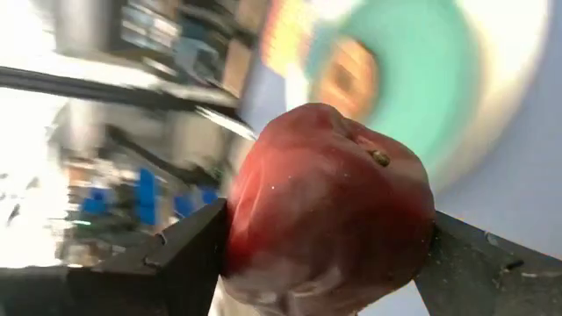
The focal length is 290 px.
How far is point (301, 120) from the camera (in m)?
0.09
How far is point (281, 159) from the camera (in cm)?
7.4
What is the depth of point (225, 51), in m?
0.72
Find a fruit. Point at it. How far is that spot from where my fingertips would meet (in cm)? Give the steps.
Where the fingertips would meet: pixel (310, 208), depth ≈ 10.9 cm
Fruit: pixel (329, 206), depth ≈ 6.7 cm
Forward = object depth - fingertip depth = 6.7 - 10.9 = -4.2 cm
Right of the fingertips ≈ 0.1 cm
Down from the fingertips ≈ -0.7 cm
Total distance = √(forward² + right² + down²) = √((-4.2)² + 0.1² + (-0.7)²) = 4.3 cm
